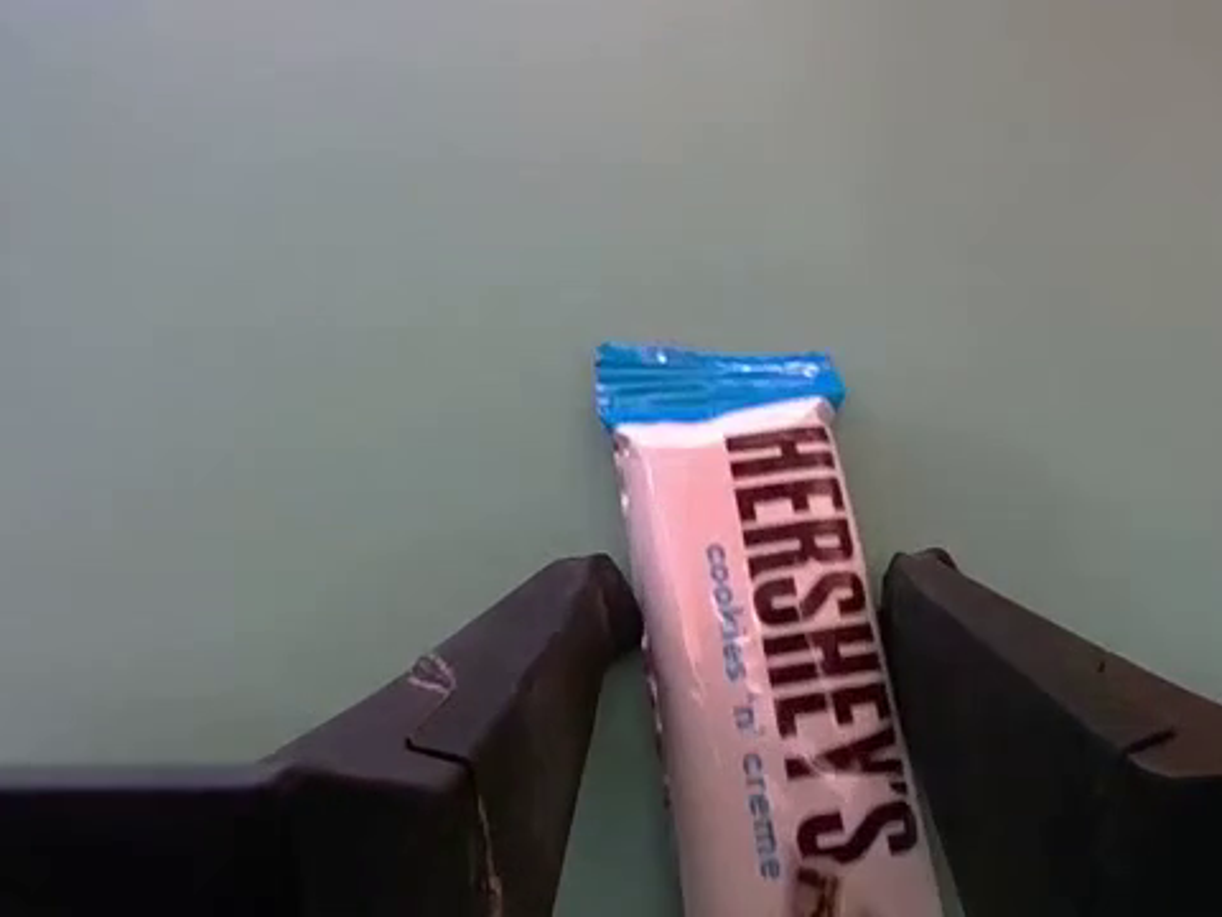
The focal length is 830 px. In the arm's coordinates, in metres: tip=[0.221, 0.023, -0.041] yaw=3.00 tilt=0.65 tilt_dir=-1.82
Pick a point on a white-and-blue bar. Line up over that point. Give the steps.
White-and-blue bar: at (744, 666)
Where the gripper would land: (759, 599)
Error right in the picture ≈ -0.003 m
Error up in the picture ≈ -0.008 m
Picture right, in the arm's axes = (cos(yaw), sin(yaw)) = (cos(3.00), sin(3.00)) = (-0.990, 0.141)
Picture up, in the arm's axes = (-sin(yaw), cos(yaw)) = (-0.141, -0.990)
Move = error right * picture right + error up * picture up = -0.003 * (-0.990, 0.141) + (-0.008) * (-0.141, -0.990) = (0.004, 0.007) m
Goal = tip + move = (0.221, 0.023) + (0.004, 0.007) = (0.225, 0.030) m
Length of the move = sqrt(0.004^2 + 0.007^2) = 0.008 m
Lined up before moving (within 0.02 m)? 0.008 < 0.02, so yes
